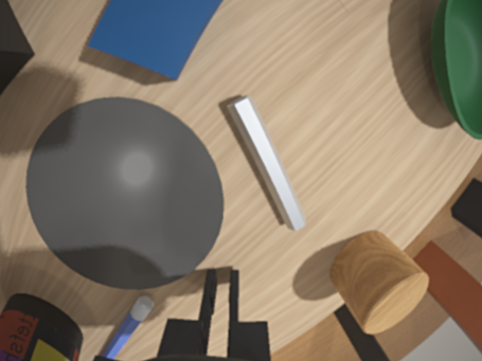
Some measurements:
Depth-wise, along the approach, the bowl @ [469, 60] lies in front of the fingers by 2.1 centimeters.
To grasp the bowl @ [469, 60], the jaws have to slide right.
